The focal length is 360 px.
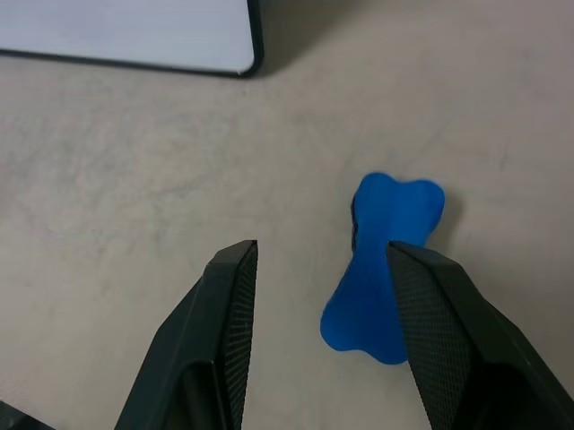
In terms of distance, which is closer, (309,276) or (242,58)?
(309,276)

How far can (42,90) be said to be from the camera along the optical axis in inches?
8.07

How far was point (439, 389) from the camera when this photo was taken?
0.07 m

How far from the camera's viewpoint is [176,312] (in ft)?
0.23

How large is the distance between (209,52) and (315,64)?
55mm

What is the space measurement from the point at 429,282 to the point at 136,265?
0.14 m

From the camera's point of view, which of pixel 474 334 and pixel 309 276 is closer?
pixel 474 334

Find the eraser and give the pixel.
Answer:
[381,269]

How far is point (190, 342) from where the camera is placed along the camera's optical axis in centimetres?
6.1

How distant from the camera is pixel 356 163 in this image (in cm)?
17.1

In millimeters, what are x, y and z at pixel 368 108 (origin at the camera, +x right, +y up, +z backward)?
(43, 53, -178)

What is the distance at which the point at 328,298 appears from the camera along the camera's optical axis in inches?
5.96

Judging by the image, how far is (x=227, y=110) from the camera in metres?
0.19

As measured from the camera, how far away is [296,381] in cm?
13.8

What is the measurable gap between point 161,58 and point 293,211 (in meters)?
0.11

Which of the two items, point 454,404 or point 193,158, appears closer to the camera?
point 454,404

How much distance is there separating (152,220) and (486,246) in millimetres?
154

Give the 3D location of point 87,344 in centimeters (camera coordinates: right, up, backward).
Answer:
(-8.8, -5.9, -15.8)
